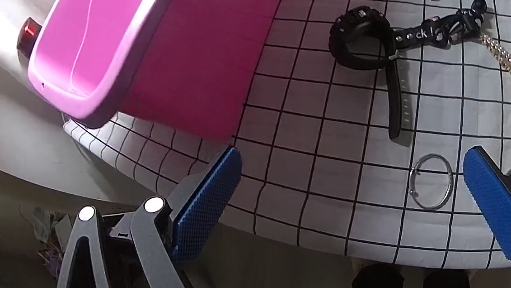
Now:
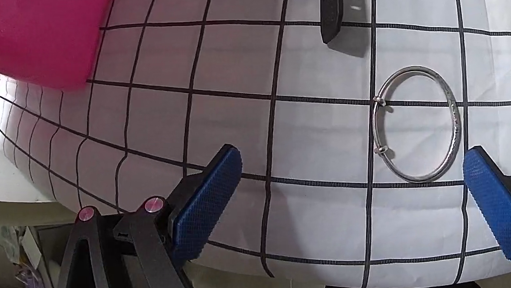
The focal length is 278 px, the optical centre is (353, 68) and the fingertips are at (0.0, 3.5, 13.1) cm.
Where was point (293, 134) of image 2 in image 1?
[370, 181]
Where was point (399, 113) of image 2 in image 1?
[423, 175]
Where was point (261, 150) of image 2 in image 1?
[353, 187]
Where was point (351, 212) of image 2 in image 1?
[392, 221]
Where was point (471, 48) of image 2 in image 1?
[465, 144]
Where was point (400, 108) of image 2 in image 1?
[423, 173]
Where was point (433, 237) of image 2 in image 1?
[433, 237]
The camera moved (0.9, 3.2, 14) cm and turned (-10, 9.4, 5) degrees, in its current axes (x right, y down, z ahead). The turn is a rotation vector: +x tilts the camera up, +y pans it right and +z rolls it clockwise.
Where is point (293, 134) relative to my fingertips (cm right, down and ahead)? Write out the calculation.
Match in image 1: (370, 181)
Lens distortion: too large to triangulate
Depth by eye ≈ 12.5 cm
Right of the camera ≈ -2.8 cm
Down from the camera ≈ 3.1 cm
From the fingertips = (right, down, depth) - fingertips = (-2.8, 3.1, 12.5) - (0.0, 3.5, 13.1) = (-2.8, -0.4, -0.6) cm
If I closed now, would that point be between the fingertips? maybe
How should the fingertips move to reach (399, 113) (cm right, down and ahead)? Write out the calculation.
Match in image 1: (423, 175)
Lens distortion: too large to triangulate
Depth by eye ≈ 12.9 cm
Right of the camera = (x - centre x) × depth / focal length = (399 - 353) × 12.9 / 278 = 2.1 cm
Down from the camera = (y - centre y) × depth / focal length = (113 - 68) × 12.9 / 278 = 2.1 cm
From the fingertips = (right, down, depth) - fingertips = (2.1, 2.1, 12.9) - (0.0, 3.5, 13.1) = (2.1, -1.4, -0.2) cm
If I closed now, would that point be between the fingertips? maybe
